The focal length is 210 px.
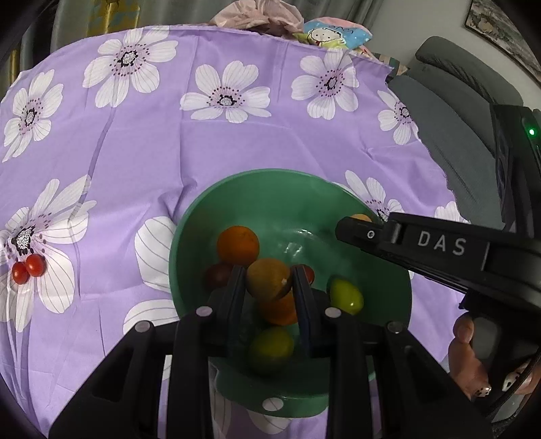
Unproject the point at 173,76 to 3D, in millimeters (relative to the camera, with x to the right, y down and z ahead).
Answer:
(-235, -348, 366)

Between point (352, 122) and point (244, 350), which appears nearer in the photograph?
point (244, 350)

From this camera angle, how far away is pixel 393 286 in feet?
0.55

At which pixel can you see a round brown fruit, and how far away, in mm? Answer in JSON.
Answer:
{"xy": [264, 275], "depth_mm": 111}

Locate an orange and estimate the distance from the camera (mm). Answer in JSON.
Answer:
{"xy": [278, 310], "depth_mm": 159}

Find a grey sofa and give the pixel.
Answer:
(449, 78)

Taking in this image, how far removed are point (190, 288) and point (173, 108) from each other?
0.43 meters

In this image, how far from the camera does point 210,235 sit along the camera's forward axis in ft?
0.61

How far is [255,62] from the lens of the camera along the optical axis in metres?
0.42

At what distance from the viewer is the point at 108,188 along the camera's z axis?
0.21 meters

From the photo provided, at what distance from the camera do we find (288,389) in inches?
3.45

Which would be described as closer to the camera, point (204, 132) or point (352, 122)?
point (204, 132)

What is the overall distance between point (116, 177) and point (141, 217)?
108 millimetres

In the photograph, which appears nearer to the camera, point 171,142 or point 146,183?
point 146,183

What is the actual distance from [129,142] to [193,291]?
0.985 feet

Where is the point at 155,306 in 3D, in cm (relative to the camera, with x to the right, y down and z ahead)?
(-9.8, 7.2, 14.5)

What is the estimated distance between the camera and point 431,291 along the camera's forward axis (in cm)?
26.7

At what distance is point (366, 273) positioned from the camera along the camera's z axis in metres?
0.21

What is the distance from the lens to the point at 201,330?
6.7cm

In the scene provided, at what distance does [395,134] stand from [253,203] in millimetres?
570

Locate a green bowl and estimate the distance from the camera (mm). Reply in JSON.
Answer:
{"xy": [216, 199], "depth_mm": 175}
